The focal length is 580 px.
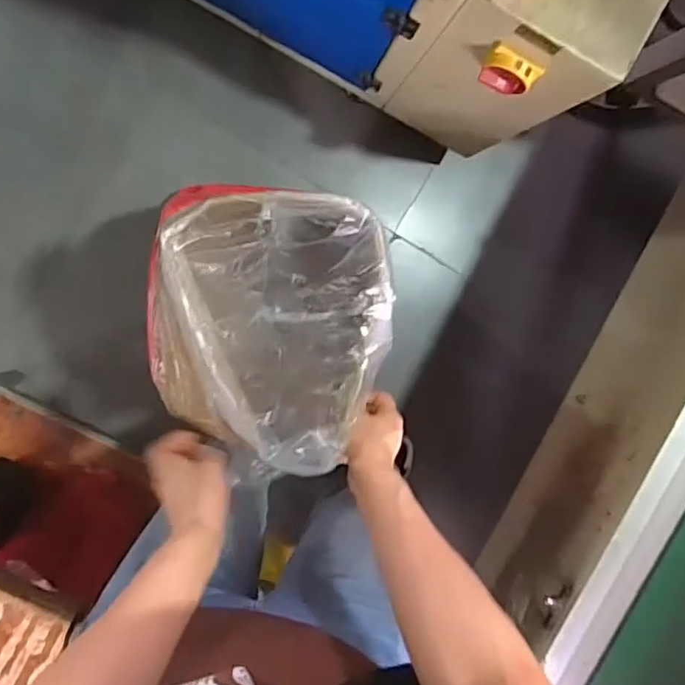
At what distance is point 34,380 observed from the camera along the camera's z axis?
1.281 meters

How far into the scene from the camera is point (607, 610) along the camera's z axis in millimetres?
765

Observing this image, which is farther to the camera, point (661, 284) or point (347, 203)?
point (661, 284)

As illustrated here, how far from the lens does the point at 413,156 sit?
1284 mm

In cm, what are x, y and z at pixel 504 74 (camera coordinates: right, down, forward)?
(20.3, -34.1, 73.4)

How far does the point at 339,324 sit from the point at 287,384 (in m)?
0.099

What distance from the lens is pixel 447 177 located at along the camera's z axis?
1.295m

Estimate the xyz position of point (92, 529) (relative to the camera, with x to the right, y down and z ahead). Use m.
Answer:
(-0.484, 0.359, 1.101)

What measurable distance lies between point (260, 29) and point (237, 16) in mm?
53

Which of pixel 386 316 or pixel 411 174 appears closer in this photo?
pixel 386 316

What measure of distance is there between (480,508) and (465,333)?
0.391 m

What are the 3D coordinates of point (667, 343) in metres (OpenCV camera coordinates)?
(0.427, 0.001, 0.794)

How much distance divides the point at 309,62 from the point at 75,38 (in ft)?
1.785

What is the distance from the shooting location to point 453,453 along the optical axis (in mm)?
1347

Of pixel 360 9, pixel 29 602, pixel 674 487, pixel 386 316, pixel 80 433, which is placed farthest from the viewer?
pixel 80 433

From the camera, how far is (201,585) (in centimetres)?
46.8

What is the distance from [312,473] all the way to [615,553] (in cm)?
43.1

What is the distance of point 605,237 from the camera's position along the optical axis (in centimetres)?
138.8

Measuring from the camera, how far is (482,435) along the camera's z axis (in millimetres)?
1347

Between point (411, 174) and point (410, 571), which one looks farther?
point (411, 174)

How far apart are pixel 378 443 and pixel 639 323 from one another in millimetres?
501

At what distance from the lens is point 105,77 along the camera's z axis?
1.186 m

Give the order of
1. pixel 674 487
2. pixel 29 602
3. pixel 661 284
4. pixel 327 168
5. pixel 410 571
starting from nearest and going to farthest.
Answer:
pixel 410 571
pixel 29 602
pixel 674 487
pixel 661 284
pixel 327 168
